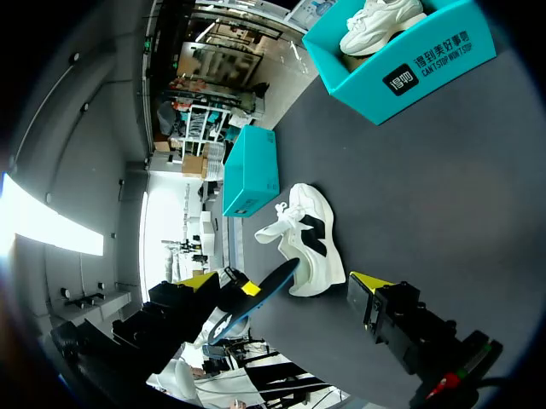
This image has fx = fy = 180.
camera range to the shoe at pixel column 309, row 240	37.7cm
range to the insole at pixel column 258, row 297	30.8cm
the point at column 255, row 198 z distance from camera	67.9cm
